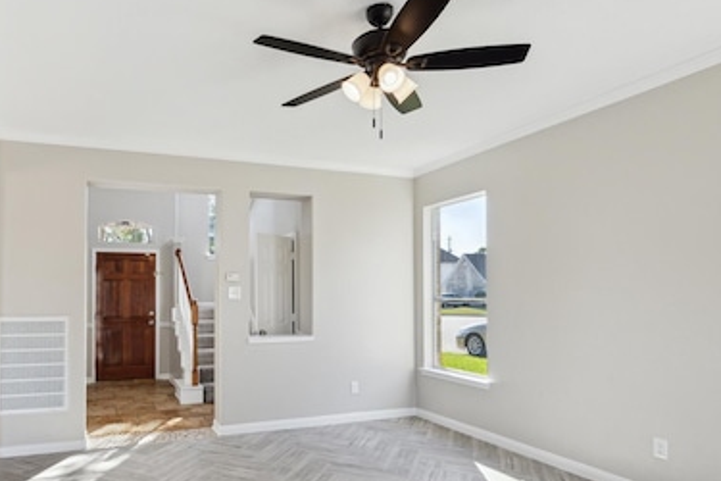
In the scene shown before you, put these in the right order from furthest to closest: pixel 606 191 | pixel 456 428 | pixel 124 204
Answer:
pixel 124 204 → pixel 456 428 → pixel 606 191

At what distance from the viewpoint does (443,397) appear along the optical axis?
510 centimetres

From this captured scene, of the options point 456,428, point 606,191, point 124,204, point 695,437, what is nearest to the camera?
point 695,437

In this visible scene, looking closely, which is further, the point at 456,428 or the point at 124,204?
the point at 124,204

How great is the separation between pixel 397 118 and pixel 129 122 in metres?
2.15

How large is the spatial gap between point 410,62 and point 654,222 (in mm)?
2102

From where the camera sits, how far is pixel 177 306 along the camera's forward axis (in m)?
6.84

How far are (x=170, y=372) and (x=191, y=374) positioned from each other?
2015 millimetres

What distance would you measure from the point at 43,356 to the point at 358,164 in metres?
3.61

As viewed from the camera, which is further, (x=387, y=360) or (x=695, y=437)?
(x=387, y=360)

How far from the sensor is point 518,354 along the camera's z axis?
4399mm

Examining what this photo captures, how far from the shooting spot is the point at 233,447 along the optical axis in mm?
3943

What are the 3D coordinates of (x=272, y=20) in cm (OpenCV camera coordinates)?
(-49, -113, 258)

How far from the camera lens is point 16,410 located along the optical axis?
133 inches

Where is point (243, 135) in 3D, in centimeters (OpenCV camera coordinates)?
(-107, -91, 419)

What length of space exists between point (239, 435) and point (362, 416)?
1.40 meters

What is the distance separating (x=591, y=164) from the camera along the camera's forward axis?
404cm

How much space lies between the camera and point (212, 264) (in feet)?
26.8

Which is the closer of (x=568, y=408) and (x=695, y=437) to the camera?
(x=695, y=437)

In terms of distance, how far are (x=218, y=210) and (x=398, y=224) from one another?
2056 mm

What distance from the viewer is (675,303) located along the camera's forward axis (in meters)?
3.47

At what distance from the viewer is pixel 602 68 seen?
3.56m

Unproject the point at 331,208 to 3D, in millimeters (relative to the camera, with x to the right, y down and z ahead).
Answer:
(-363, -315, 5189)
